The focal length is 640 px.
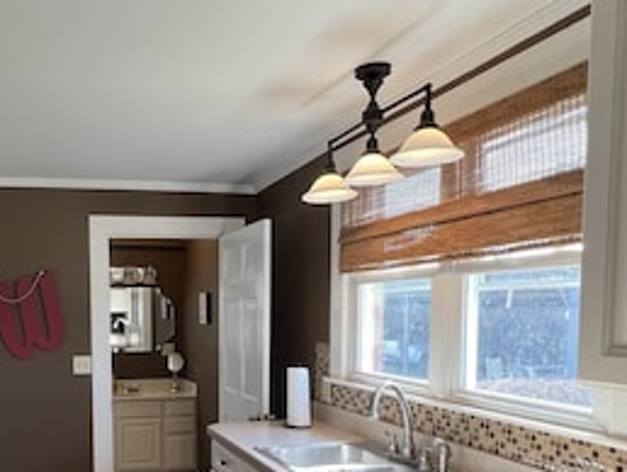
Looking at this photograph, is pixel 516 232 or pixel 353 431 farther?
pixel 353 431

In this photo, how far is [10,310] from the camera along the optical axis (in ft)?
12.1

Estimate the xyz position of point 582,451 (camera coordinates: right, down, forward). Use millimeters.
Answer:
(699, 599, 1864)

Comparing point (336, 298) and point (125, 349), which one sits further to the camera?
point (125, 349)

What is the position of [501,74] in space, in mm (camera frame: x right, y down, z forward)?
(541, -466, 2349)

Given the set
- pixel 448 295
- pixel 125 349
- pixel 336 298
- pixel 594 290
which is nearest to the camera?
pixel 594 290

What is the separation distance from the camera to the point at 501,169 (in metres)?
2.28

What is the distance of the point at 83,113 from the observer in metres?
2.72

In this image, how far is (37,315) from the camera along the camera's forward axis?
3739 mm

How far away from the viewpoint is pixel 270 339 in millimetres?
3744

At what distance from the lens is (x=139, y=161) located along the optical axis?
144 inches

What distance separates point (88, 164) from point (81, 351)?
1.17m

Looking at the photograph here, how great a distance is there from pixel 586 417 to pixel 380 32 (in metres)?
1.28

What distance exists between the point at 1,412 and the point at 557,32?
335 cm

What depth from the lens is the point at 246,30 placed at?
2.09 metres

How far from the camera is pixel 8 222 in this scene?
375 centimetres

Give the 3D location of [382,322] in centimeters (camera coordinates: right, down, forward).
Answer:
(29, 42, 309)

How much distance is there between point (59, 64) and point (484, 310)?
1.71 meters

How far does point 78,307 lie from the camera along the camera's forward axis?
152 inches

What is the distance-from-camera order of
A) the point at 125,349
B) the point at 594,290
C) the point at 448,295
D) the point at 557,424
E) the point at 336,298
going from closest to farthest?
the point at 594,290
the point at 557,424
the point at 448,295
the point at 336,298
the point at 125,349

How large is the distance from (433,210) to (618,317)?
1204 millimetres

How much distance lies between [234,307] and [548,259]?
219 centimetres

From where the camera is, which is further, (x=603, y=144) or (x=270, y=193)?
(x=270, y=193)
